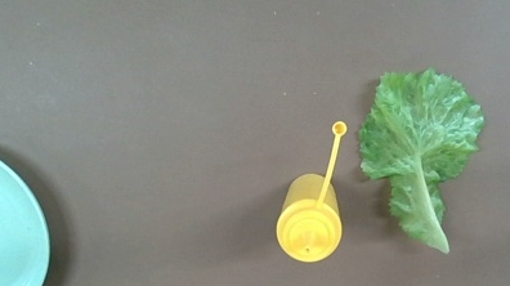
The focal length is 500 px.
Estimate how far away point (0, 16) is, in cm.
46.3
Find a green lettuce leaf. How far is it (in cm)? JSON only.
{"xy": [423, 126], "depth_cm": 46.6}
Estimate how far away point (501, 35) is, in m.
0.462
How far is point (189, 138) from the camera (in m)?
0.486
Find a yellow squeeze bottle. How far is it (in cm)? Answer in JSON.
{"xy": [311, 219], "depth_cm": 35.1}
